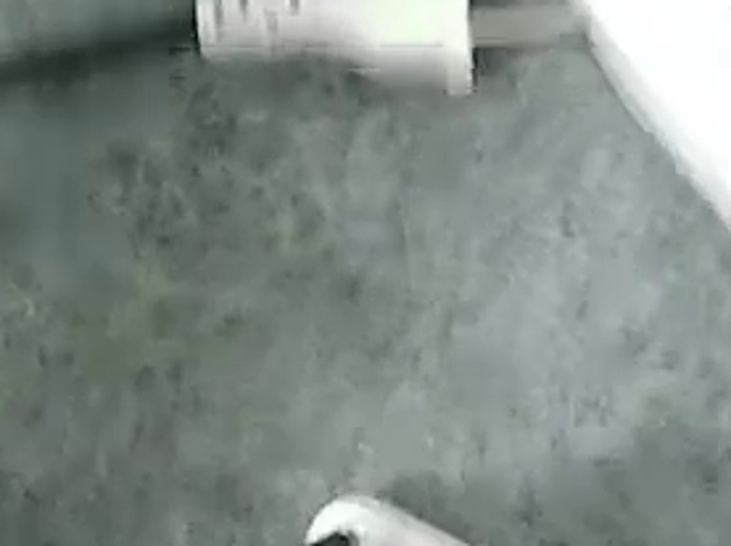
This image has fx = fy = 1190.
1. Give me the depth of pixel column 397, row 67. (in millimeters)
171
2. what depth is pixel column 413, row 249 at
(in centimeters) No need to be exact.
17
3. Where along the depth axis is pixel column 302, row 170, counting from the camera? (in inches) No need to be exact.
7
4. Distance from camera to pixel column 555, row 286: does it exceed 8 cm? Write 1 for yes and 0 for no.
1
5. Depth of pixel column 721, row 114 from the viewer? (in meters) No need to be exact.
0.15
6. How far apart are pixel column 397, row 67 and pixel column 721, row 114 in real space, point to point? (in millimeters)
47
